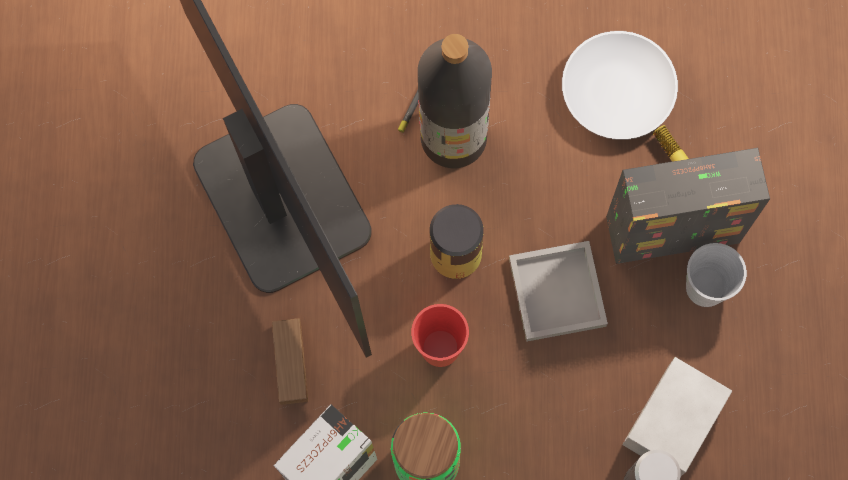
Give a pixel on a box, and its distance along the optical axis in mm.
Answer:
(678,414), 1893 mm

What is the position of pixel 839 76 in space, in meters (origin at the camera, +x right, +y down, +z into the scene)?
(0.552, -0.217, 2.072)

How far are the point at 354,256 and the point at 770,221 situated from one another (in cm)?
54.1

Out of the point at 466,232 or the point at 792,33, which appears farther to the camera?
the point at 792,33

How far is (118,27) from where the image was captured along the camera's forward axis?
82.90 inches

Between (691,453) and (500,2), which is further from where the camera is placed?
(500,2)

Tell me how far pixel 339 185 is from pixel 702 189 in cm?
48.2

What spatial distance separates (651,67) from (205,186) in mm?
608

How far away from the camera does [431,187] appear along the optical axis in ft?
6.691

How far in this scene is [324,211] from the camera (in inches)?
79.63

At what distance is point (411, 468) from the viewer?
70.82 inches

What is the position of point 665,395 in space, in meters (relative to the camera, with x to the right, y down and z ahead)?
(0.294, 0.189, 1.899)

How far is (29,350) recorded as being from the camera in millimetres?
1990

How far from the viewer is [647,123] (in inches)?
80.34

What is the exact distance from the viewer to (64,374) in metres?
1.981

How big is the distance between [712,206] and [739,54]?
1.133ft

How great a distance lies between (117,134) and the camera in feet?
6.775

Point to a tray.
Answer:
(557, 291)

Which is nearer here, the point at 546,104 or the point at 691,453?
the point at 691,453
